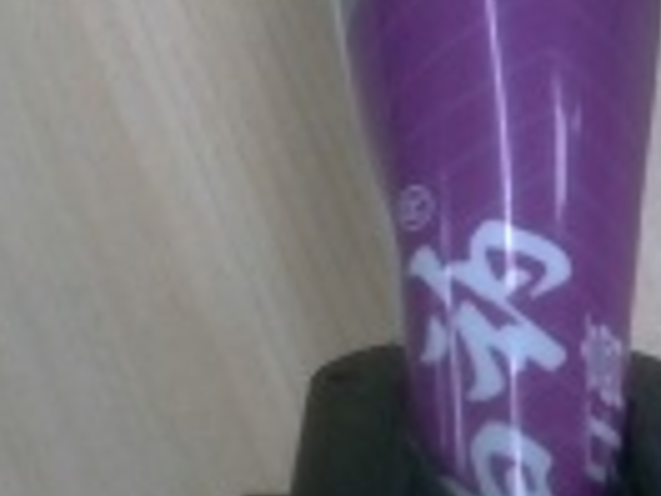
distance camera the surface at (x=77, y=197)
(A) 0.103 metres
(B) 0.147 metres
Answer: (B) 0.147 metres
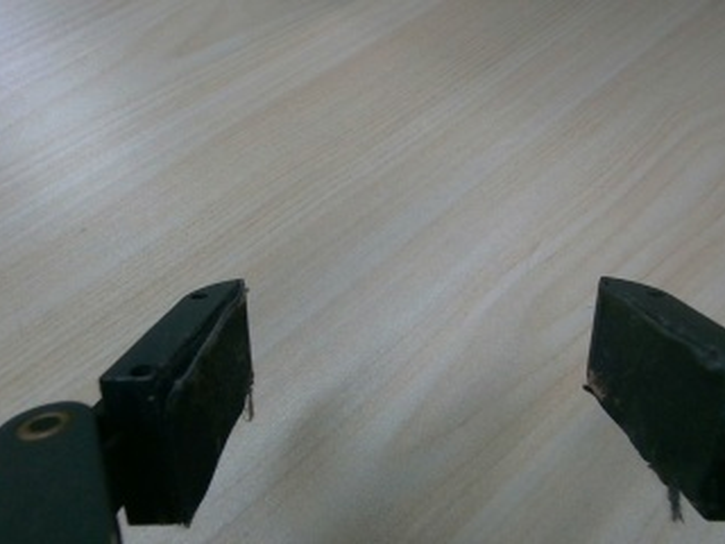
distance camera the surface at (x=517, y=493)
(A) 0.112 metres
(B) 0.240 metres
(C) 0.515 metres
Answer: (A) 0.112 metres
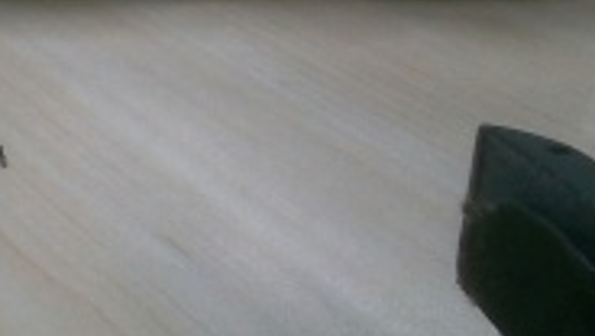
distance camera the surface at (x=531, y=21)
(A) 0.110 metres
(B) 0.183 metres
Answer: (B) 0.183 metres
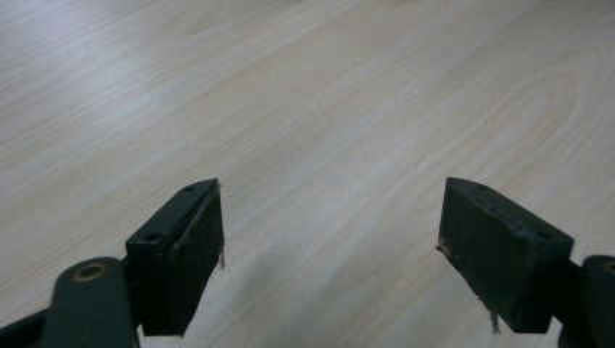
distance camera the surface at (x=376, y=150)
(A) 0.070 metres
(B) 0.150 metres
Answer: (B) 0.150 metres
